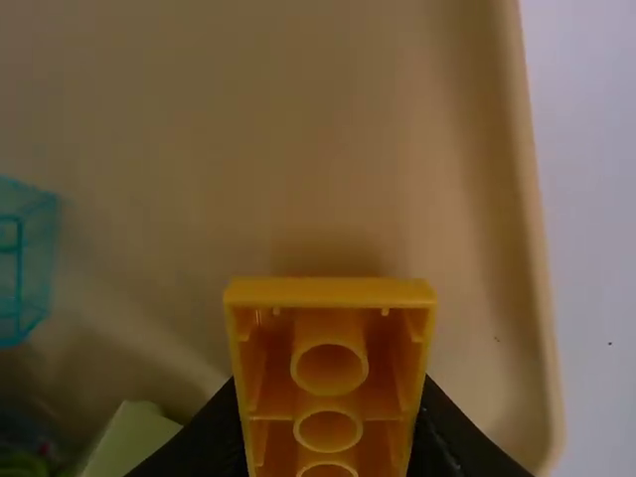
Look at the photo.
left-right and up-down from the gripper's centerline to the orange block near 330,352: right: 0 inches, up: 1 inch
